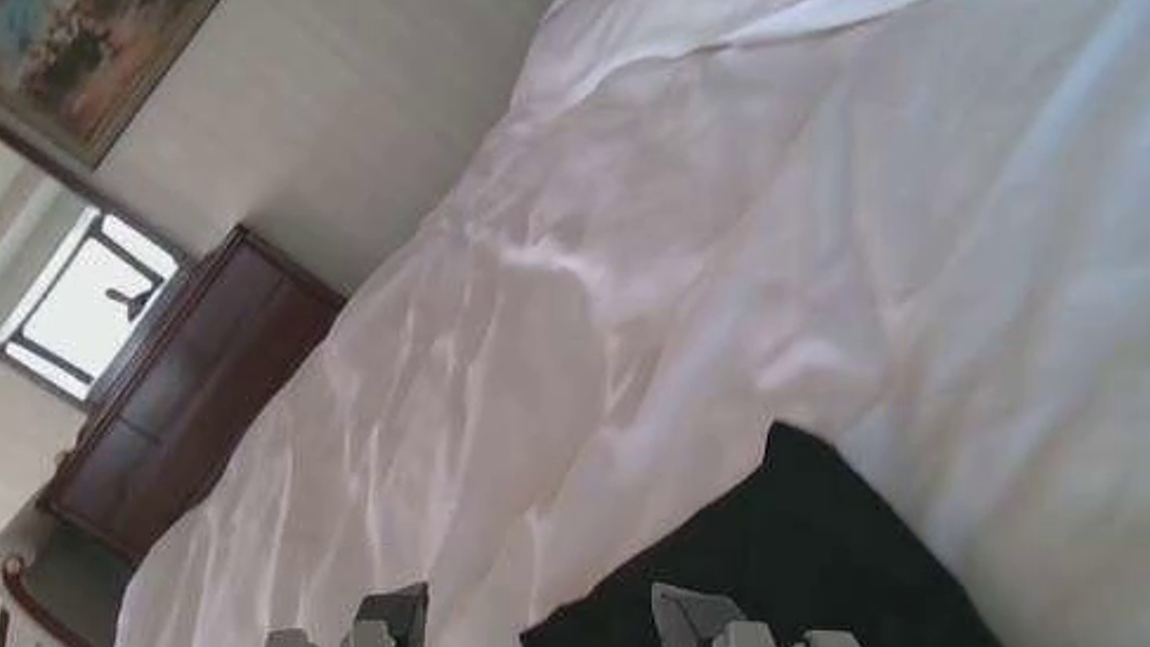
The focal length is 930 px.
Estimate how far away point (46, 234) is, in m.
3.257
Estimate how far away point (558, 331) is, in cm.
70.2
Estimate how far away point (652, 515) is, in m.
0.451
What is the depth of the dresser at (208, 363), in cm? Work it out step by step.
True size ≈ 112.8 cm
Edge pixels: (84, 530), (286, 260)
Apparent size = sqrt((286 - 84)^2 + (530 - 260)^2) = 337 px
Depth = focal length * true size / apparent size = 930 * 112.8 / 337 = 311.3 cm
